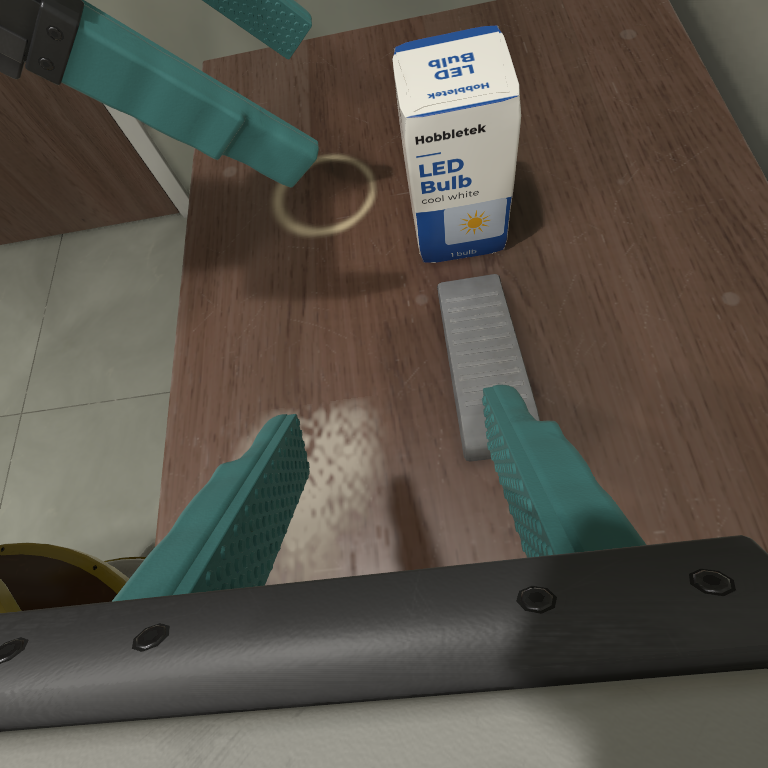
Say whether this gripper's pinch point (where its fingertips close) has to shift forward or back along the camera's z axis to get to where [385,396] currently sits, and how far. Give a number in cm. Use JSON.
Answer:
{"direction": "forward", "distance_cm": 13.9}

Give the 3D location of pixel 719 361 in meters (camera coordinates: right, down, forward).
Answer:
(0.196, -0.013, 0.303)

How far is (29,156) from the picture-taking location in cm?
131.9

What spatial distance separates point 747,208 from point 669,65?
5.87 inches

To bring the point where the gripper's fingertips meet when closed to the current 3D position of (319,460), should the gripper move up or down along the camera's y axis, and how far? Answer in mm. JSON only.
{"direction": "down", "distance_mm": 29}

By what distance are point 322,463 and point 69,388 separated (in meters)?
1.292

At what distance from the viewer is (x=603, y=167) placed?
0.374m

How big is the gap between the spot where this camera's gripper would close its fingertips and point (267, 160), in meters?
0.137

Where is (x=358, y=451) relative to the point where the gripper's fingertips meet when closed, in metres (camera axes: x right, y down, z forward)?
(-0.019, 0.024, 0.126)

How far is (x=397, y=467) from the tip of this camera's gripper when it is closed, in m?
0.124

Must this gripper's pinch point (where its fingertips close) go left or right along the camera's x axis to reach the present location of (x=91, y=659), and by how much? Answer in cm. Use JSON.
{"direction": "left", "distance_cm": 4.1}

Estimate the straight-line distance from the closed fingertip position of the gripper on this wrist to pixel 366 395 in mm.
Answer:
143

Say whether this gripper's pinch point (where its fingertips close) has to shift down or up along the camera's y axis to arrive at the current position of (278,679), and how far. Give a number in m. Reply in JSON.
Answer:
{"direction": "down", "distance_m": 0.016}

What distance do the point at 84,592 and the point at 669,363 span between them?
28.23 inches

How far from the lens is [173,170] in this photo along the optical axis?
1.394 m

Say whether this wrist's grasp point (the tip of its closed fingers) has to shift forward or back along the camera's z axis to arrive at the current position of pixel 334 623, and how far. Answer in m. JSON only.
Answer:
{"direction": "back", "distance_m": 0.119}

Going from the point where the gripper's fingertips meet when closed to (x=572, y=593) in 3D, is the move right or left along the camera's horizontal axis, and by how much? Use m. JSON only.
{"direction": "right", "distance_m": 0.020}

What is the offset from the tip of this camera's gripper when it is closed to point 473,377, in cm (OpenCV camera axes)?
(4.8, -2.1, 10.9)

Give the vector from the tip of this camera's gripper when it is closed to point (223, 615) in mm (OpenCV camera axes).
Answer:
(-25, 15, -114)

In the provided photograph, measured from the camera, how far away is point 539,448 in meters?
0.125
